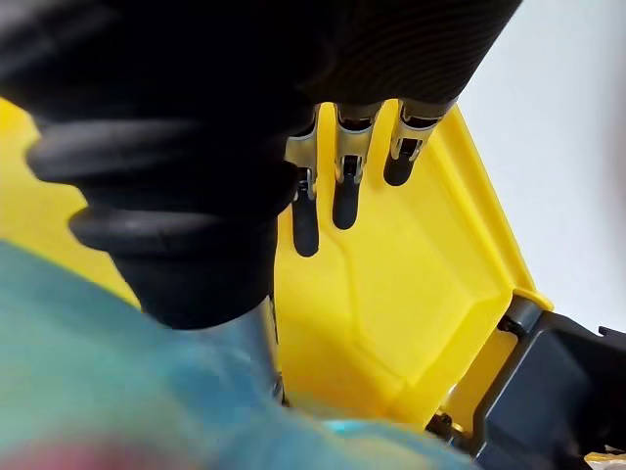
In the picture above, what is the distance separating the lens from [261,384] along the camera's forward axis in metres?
0.081

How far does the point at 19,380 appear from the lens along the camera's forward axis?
0.076 metres

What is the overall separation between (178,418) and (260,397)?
0.076 feet

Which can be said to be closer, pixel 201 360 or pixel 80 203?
pixel 201 360

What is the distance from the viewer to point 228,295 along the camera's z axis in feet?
0.216

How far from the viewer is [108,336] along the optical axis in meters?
0.080

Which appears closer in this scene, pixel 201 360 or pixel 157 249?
pixel 157 249

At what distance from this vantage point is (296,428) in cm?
8.8

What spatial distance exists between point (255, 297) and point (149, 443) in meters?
0.061

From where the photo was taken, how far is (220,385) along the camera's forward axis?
80mm

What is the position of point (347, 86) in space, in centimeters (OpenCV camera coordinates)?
(1.0, -3.9, 7.2)

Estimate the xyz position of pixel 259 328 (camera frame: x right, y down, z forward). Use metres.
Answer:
(-0.012, 0.021, 0.075)

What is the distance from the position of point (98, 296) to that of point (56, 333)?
50 mm

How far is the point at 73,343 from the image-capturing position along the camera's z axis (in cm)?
7.9

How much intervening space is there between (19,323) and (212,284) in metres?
0.092

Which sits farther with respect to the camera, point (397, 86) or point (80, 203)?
point (80, 203)

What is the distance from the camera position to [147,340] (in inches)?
3.48

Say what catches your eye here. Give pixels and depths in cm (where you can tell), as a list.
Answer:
- blurred blue bag (117, 401): 7.1 cm
- yellow lid (411, 313)
